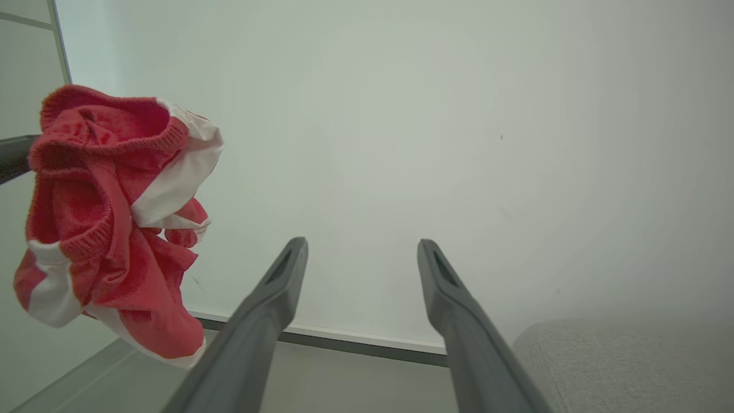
For the log: distance between the surface at <146, 74> and the surface at <577, 189>? (Unit: millimeters) A rough figure will do.
=> I get 1082 millimeters.
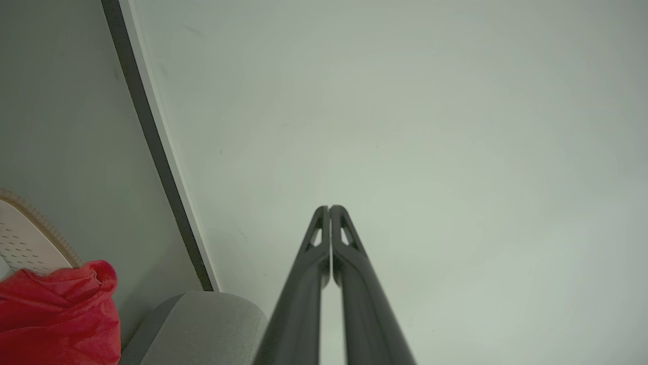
For the log: distance between the surface at <407, 72> and the surface at <532, 108>? (Unit: millimeters) A rough figure will do.
=> I get 322 millimeters.
